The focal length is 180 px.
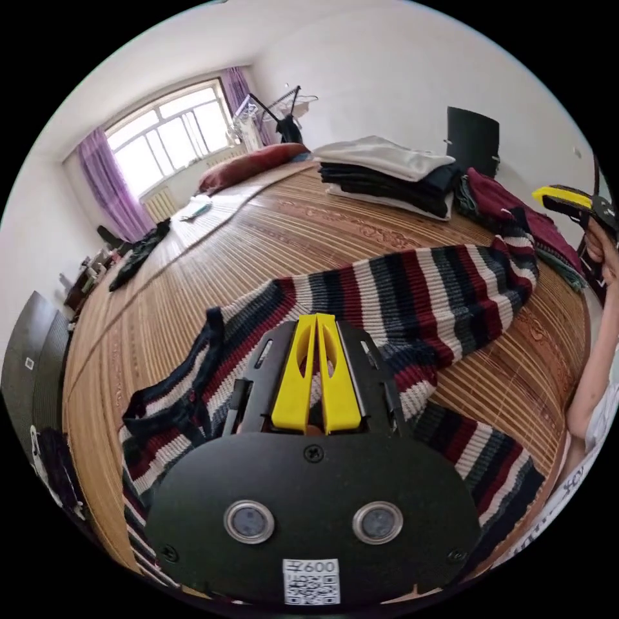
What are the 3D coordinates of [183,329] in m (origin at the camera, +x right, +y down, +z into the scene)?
(-0.278, 0.032, 0.337)

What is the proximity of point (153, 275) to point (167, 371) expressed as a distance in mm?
481

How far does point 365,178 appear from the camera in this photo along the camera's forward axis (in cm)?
34.2

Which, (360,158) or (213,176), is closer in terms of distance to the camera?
(360,158)

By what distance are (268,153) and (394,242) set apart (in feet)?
4.416

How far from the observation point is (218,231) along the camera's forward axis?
56.0cm

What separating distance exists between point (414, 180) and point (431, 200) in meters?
0.059

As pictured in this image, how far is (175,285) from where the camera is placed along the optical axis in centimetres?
44.5

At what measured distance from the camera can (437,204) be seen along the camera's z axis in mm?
295

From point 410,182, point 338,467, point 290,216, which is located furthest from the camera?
point 290,216

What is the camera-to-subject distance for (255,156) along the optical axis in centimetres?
96.3

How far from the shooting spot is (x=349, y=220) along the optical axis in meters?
0.377

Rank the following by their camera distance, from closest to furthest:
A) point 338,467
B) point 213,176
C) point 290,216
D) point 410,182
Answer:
1. point 338,467
2. point 410,182
3. point 290,216
4. point 213,176

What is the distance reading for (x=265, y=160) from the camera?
1008 millimetres

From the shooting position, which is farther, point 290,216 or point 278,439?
point 290,216

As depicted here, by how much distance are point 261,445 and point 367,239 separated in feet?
1.186

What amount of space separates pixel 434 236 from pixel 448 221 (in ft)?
0.305

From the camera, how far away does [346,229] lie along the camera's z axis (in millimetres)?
360

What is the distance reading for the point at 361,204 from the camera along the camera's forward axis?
40.7 centimetres

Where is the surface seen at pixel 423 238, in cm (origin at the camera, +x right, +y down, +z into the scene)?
(21.9, -15.1, 29.9)

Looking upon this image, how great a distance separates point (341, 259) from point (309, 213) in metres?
0.209

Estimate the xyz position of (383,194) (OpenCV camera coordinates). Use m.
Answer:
(0.169, -0.281, 0.350)
